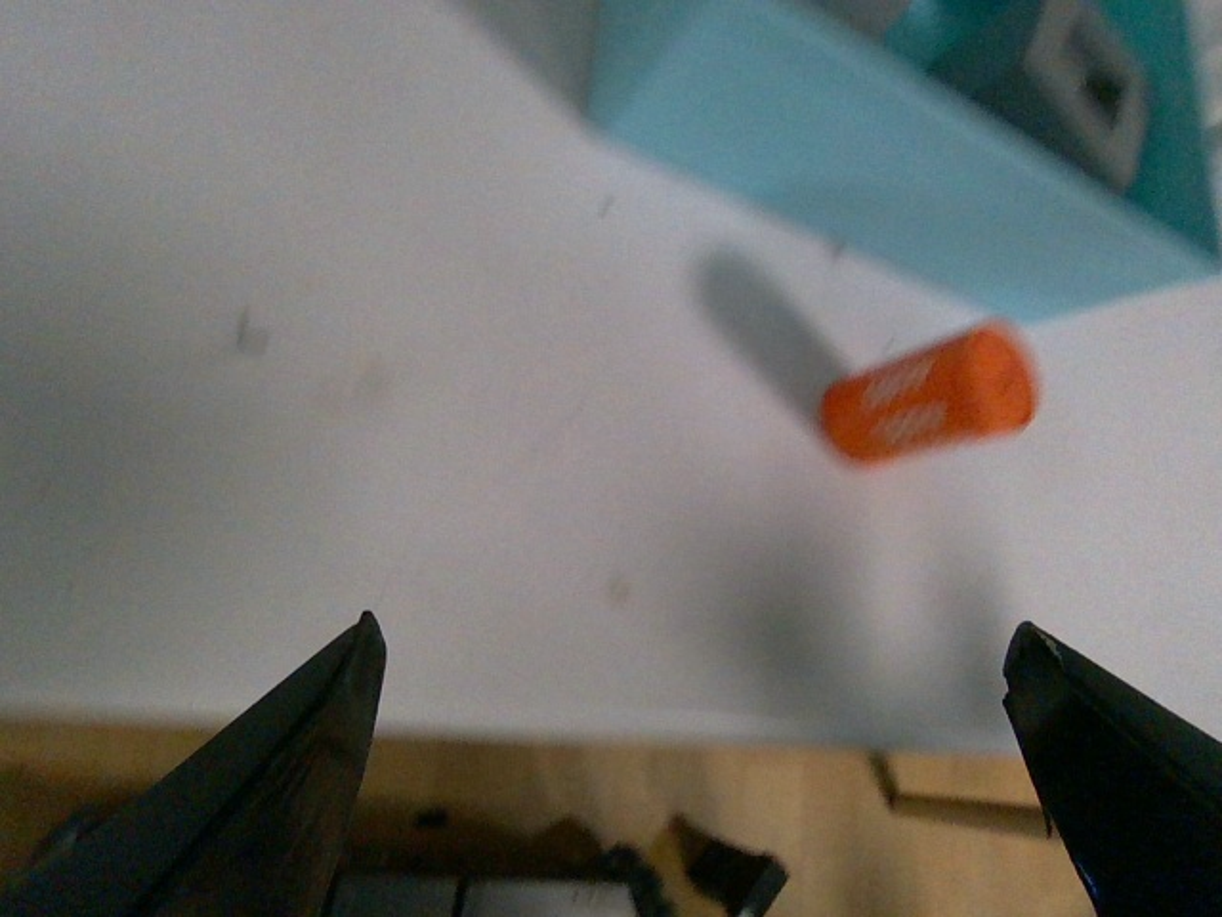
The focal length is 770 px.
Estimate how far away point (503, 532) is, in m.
0.270
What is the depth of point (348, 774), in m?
0.090
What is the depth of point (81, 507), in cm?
21.2
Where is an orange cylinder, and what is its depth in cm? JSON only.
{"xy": [930, 392], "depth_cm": 30.5}
